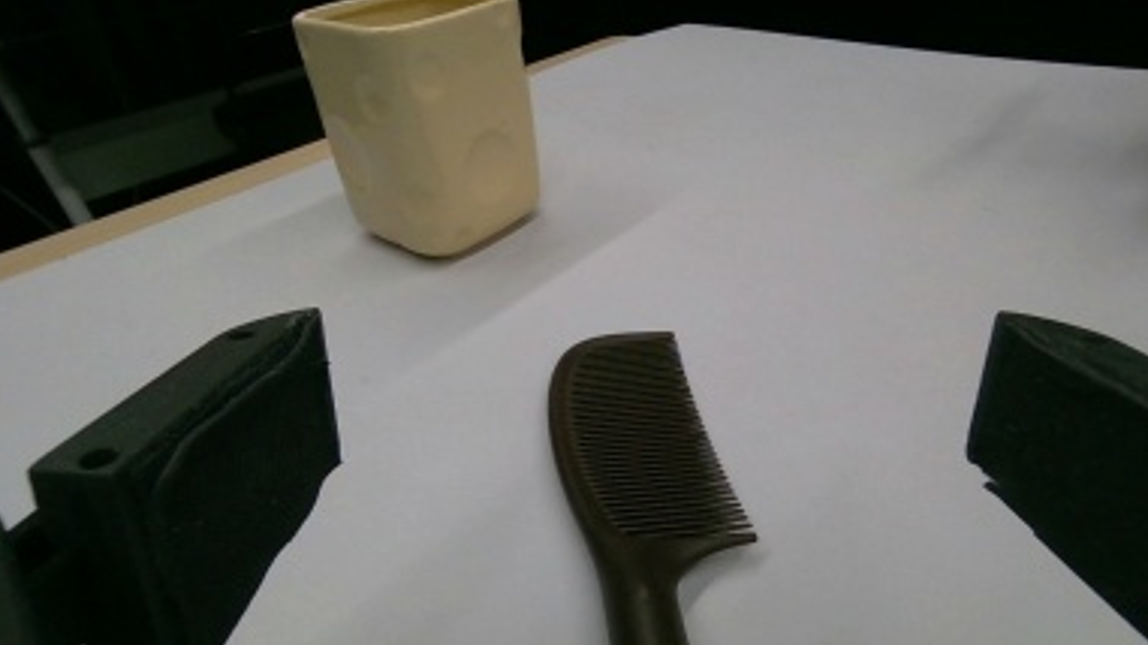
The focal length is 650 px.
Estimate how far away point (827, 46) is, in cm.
62.8
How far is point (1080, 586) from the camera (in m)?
0.168
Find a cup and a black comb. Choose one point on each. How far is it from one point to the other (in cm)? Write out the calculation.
Cup: at (408, 49), depth ≈ 26.0 cm
Black comb: at (652, 498), depth ≈ 19.0 cm
Gap across the image ≈ 18.6 cm
Depth gap = 26.0 − 19.0 = 7.0 cm
Straight-line distance = √(gap across the image² + depth gap²) = √(18.6² + 7.0²) = 19.9 cm
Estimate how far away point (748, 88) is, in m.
0.530
